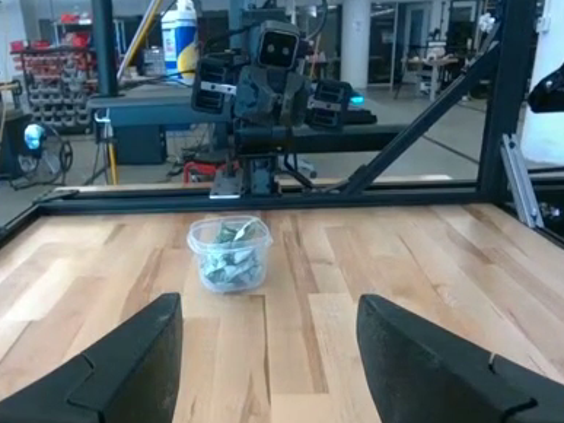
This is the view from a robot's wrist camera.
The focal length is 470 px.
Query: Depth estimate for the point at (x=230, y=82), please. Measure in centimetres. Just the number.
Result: 52.9
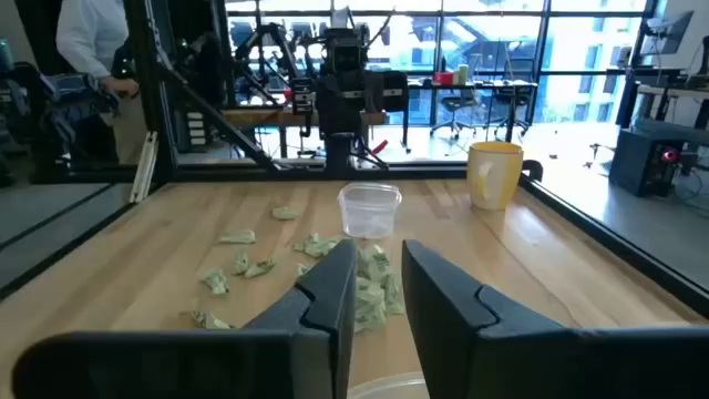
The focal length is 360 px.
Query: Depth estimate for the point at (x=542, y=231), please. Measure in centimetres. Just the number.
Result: 53.2
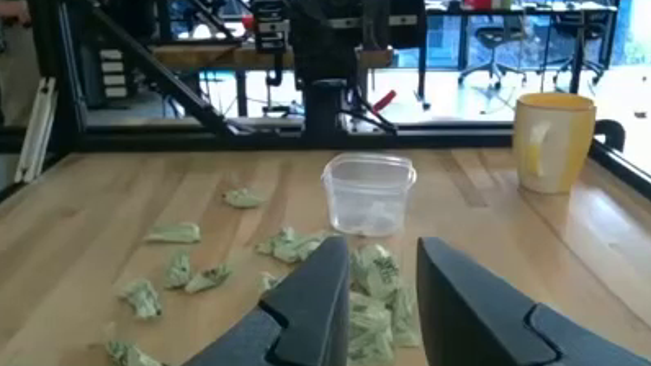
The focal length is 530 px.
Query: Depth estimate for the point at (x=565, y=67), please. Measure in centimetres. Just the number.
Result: 403.7
